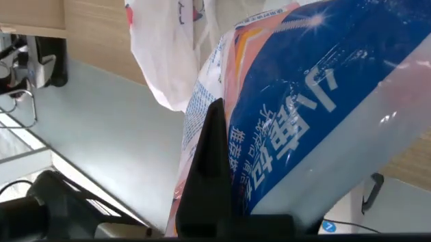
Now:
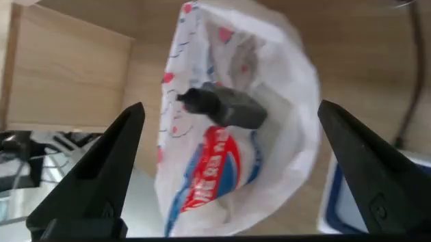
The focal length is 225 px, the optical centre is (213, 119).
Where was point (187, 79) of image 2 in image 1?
out of view
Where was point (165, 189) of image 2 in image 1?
[147, 58]
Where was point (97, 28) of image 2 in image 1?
out of view
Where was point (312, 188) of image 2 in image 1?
hidden
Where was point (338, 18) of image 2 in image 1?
out of view
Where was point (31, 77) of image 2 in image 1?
out of view
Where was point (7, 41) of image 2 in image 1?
out of view
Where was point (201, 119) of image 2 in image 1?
out of view
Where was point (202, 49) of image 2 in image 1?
out of view
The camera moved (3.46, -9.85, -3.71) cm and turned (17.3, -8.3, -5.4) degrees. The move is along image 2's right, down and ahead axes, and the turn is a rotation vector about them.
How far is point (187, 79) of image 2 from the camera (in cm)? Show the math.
Same point in image 1: out of view, so can't triangulate
Depth by eye ≈ 36.8 cm
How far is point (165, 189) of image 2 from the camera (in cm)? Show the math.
Same point in image 1: (147, 58)
Lens distortion: small
Without the rotation = (147, 58) rotated by (-17.3, 8.3, 5.4) degrees = (186, 124)
Shift in y = 124 - 189 = -65 px
Pixels from centre = 124 - 119 = 5 px
Depth = (focal length × move down - pixels from centre × move ahead) / shift = (225 × (-9.85) - 5 × (-3.71)) / (-65) = (-2216.25 - (-18.55)) / (-65) = -2197.7 / (-65) = 33.8 cm
